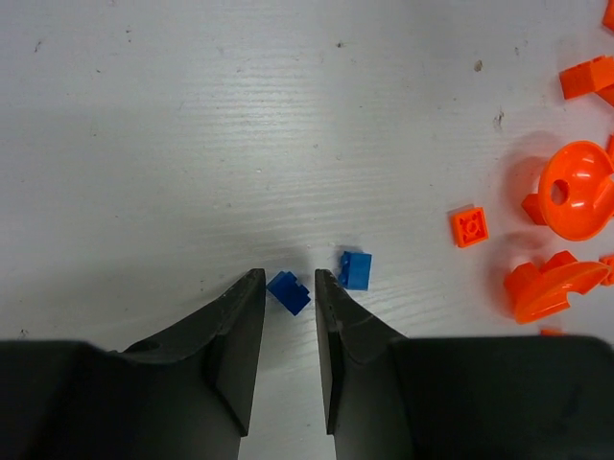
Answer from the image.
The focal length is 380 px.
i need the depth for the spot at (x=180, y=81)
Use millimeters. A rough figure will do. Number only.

139

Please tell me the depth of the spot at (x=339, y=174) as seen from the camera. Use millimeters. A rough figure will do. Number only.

160

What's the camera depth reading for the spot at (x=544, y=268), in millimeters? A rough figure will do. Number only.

192

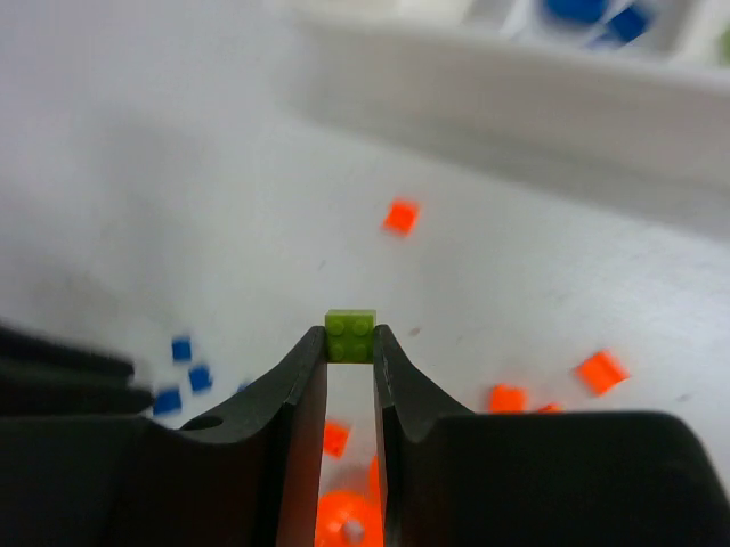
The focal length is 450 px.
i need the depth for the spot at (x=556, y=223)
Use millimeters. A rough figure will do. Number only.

239

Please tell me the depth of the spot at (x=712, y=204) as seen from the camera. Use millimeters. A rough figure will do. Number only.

216

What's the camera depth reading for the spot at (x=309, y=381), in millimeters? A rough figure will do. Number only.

97

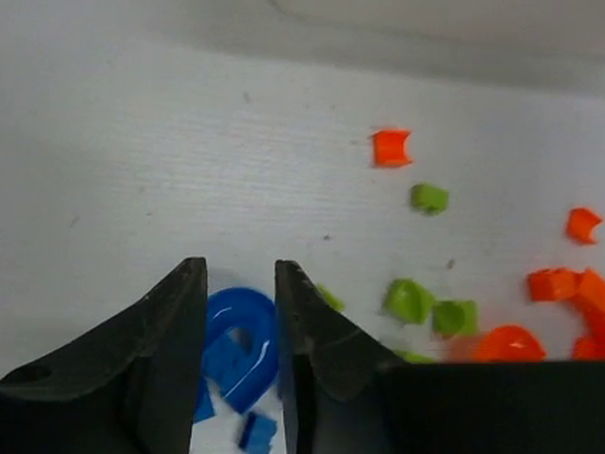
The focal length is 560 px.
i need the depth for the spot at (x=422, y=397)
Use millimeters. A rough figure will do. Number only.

34

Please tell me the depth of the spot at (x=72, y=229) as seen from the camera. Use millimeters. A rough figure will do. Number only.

212

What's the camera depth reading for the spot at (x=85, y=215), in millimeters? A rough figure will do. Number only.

215

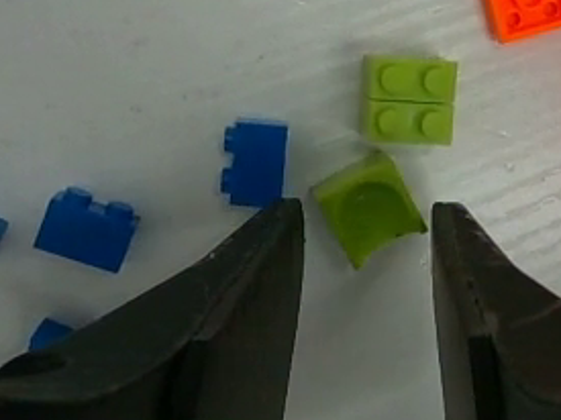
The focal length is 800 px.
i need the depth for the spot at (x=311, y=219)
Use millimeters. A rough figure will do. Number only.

160

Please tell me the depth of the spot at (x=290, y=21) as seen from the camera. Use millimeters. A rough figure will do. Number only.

151

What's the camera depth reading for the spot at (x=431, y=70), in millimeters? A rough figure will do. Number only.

140

